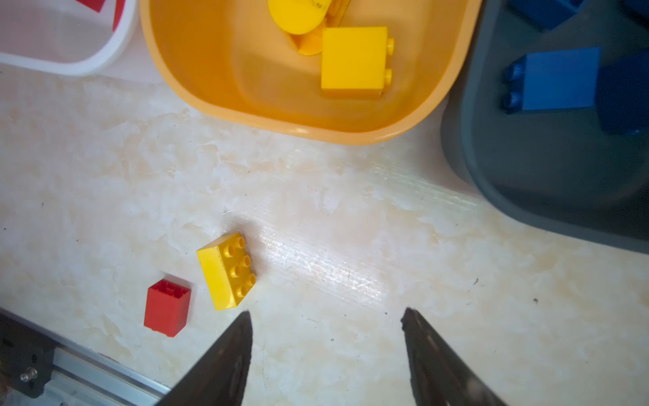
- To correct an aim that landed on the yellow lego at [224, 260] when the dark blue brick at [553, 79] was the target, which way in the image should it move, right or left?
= right
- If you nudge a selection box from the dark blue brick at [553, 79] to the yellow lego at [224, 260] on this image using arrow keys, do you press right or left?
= left
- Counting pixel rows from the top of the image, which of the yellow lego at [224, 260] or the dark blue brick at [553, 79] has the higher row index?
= the yellow lego
